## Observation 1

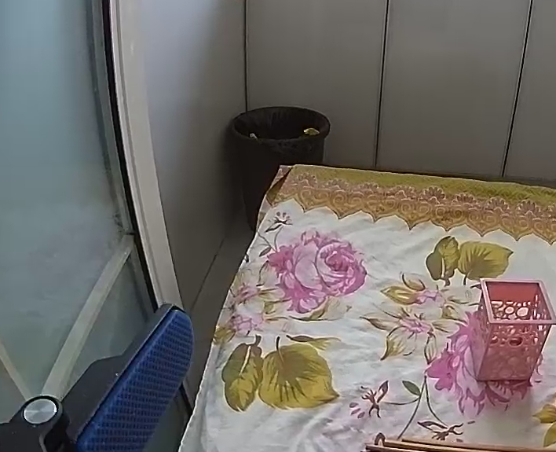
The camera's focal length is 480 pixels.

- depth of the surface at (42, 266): 38 cm
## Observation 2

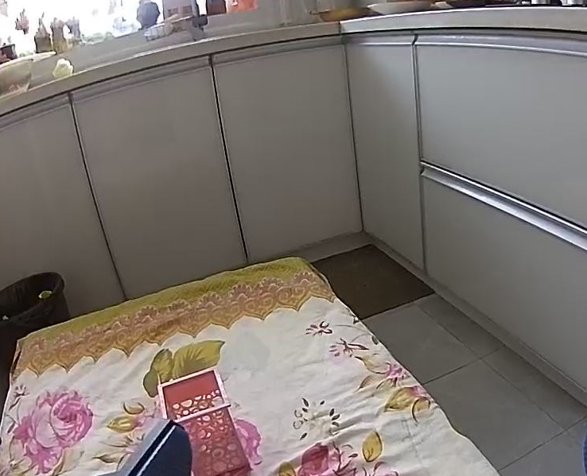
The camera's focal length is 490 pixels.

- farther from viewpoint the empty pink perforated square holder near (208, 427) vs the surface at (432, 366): the surface at (432, 366)
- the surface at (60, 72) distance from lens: 143 cm
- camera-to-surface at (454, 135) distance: 101 cm
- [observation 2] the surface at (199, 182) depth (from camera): 141 cm
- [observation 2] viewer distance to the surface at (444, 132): 105 cm
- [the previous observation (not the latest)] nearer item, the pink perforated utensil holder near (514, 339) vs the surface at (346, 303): the pink perforated utensil holder near (514, 339)
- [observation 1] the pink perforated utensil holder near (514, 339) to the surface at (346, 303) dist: 24 cm
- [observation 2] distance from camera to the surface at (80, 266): 136 cm
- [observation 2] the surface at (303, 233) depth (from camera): 159 cm
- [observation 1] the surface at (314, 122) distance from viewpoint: 129 cm
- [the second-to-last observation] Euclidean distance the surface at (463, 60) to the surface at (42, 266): 121 cm
